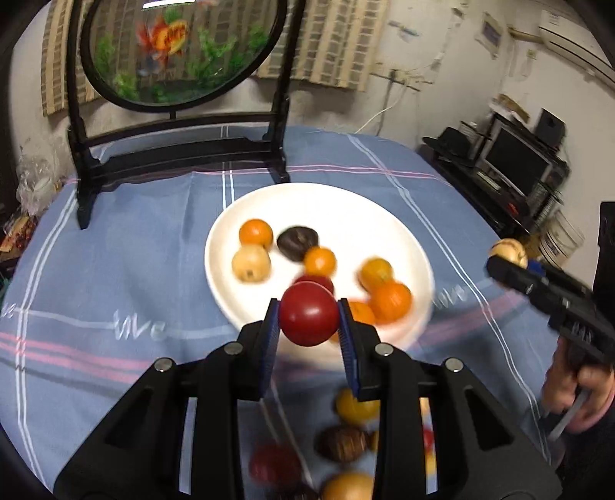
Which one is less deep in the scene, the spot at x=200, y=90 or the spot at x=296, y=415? The spot at x=296, y=415.
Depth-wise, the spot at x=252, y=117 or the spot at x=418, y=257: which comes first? The spot at x=418, y=257.
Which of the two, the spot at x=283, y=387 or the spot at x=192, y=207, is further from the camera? The spot at x=192, y=207.
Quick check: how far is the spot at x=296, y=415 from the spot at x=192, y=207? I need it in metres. About 0.281 m.
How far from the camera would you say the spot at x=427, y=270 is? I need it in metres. About 0.256 m.
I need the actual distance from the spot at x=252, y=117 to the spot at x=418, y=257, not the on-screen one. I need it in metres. About 0.315 m.
